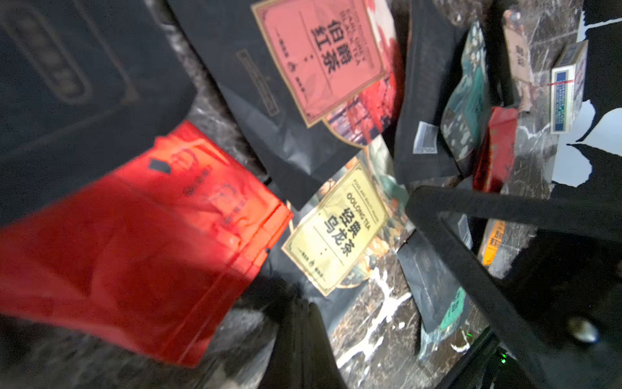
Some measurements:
(1) Find out if point column 440, row 342 is farther than 40 centimetres from the camera
Solution: No
(2) In three-dimensional space, how far apart are point column 203, row 111 and point column 362, row 343? Round it. Say it as you would aloud.
Solution: Fourteen centimetres
(3) What's the straight distance from point column 340, row 85 over to point column 457, row 325? Round it. Say it as you would aloud.
Solution: Twenty-five centimetres
(4) Now determine: point column 362, row 343 or point column 340, row 85, which is farther from the camera?
Solution: Point column 362, row 343
(5) Which sits in front relative to the camera, point column 203, row 111 or point column 477, row 42?
Solution: Point column 203, row 111
(6) distance from camera to point column 358, row 287? Round it. Say it as you would aloud.
Solution: Twelve centimetres
